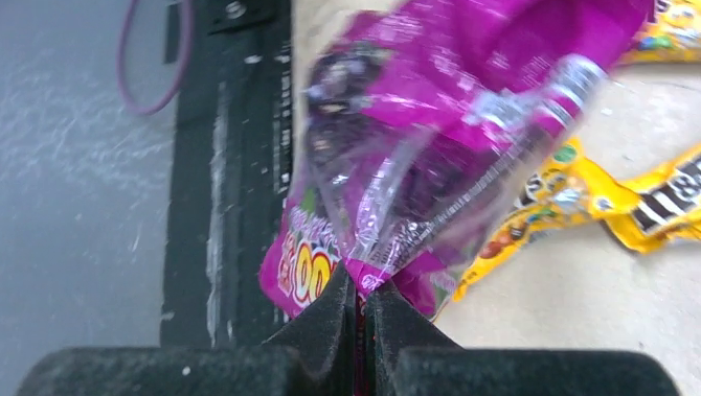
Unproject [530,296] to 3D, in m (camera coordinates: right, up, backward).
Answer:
(0.117, -0.064, -0.286)

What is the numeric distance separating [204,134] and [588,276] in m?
0.32

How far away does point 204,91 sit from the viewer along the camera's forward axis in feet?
1.36

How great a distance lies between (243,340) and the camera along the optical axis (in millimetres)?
337

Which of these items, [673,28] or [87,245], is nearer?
[673,28]

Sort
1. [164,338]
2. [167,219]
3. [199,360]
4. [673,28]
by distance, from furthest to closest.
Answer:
[167,219], [164,338], [673,28], [199,360]

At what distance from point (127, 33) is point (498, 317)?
1.447 ft

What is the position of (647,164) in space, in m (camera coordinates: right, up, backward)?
(0.191, 0.022, -0.285)

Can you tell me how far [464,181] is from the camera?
0.12 metres

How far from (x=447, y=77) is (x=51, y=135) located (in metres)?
0.47

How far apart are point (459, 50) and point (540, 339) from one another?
0.22 meters

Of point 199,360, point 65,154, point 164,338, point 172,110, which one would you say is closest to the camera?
point 199,360

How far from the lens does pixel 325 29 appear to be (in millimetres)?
398

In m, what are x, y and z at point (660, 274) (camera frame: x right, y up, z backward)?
(0.189, -0.046, -0.265)

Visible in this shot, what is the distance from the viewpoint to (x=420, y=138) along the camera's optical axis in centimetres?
12.2

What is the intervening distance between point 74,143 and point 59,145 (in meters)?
0.02

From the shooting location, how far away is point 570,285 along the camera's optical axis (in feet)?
0.92

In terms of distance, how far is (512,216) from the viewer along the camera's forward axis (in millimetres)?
280

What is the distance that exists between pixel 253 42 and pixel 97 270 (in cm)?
24.3

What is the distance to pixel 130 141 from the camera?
0.43 metres

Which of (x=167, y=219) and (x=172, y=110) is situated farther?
(x=172, y=110)

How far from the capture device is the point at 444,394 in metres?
0.03

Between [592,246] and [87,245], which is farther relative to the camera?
[87,245]
